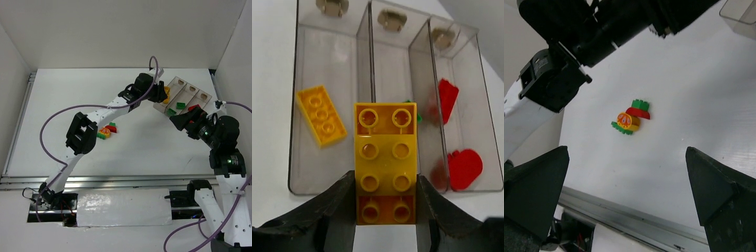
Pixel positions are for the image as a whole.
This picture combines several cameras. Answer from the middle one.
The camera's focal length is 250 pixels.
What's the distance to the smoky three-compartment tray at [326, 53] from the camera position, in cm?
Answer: 31.7
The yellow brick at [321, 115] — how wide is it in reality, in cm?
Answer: 3.5
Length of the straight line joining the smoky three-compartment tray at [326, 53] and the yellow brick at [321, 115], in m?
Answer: 0.096
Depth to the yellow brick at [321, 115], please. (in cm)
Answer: 27.2
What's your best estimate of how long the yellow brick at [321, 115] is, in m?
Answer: 0.066
